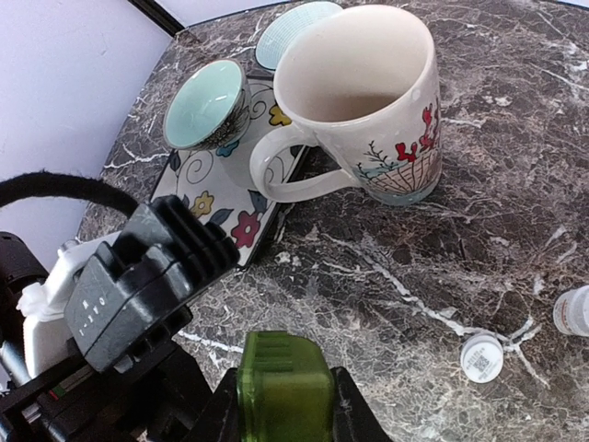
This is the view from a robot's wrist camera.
Q: Determine how far the end effector tips are from the floral mug. Answer in cm. No need to be exact.
A: 20 centimeters.
Q: In which lateral direction, left or right, does the teal bowl at (207,114) sit relative to the gripper?
A: Left.
Q: Along the gripper's own up/down axis, how far is the teal bowl at (207,114) from the gripper's pointing line, in cm? No need to be exact.
A: 5 centimeters up.
Q: What's the forward offset of the teal bowl at (207,114) from the fingertips along the tool axis, in cm? No need to be exact.
A: 32 centimeters.
